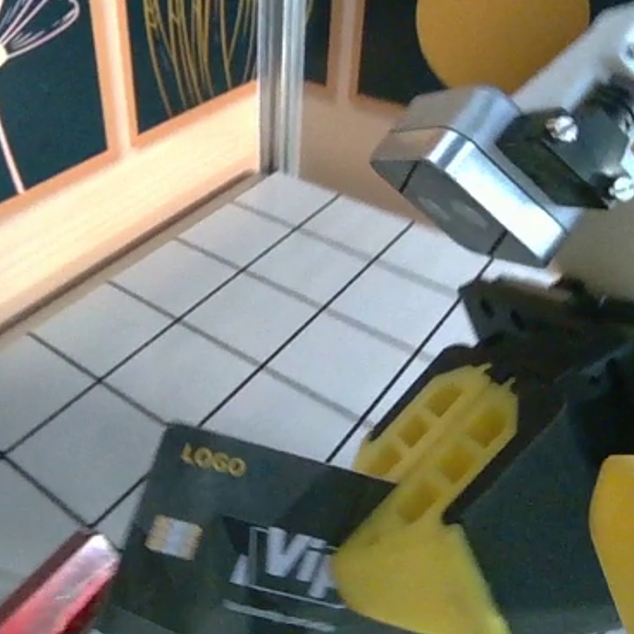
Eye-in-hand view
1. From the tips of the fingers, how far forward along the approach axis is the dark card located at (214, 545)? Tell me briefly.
Estimated 44 mm.
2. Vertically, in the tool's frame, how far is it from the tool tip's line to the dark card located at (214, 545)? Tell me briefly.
Move 64 mm down.
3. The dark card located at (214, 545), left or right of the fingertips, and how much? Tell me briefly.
Roughly 9 mm to the left for the dark card located at (214, 545).
